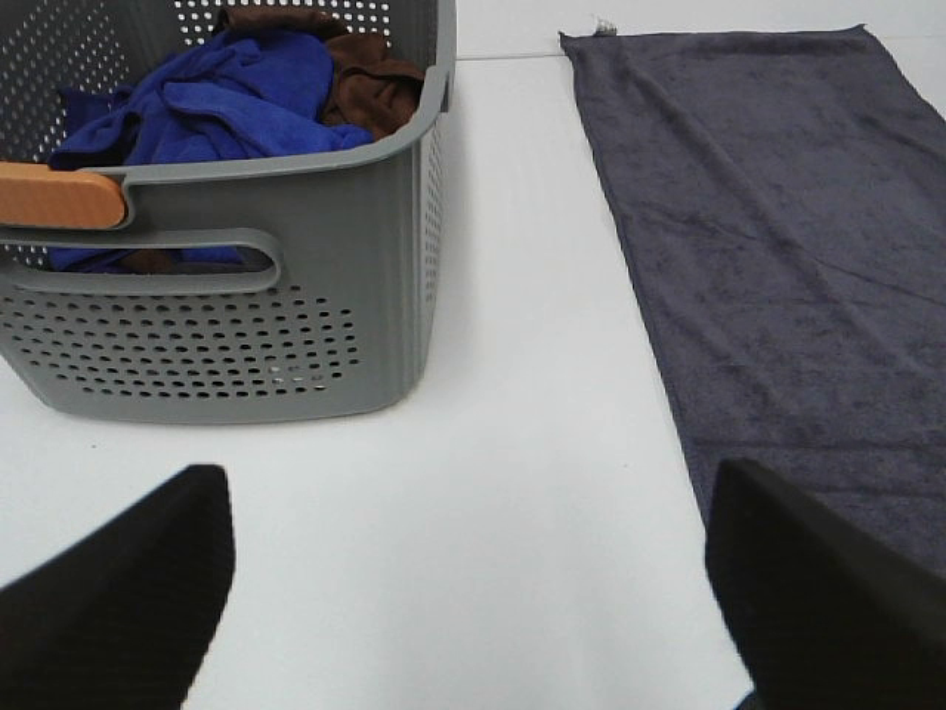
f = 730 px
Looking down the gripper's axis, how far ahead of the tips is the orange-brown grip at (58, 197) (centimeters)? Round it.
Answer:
about 17 cm
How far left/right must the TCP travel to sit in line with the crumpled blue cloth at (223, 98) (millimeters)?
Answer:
left 154 mm
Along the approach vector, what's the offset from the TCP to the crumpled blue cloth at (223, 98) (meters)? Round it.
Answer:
about 0.40 m
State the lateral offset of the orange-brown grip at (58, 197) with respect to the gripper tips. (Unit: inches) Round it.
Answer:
left 6 in
